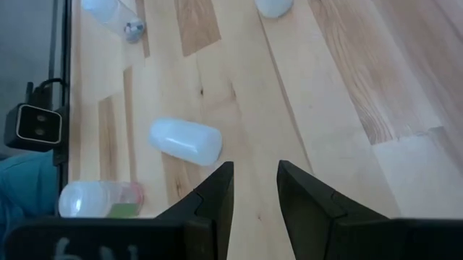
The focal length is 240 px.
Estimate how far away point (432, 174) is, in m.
0.15
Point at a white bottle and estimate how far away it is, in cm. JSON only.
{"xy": [189, 140], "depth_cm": 19.1}
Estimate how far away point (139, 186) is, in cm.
23.5
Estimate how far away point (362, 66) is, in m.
0.18
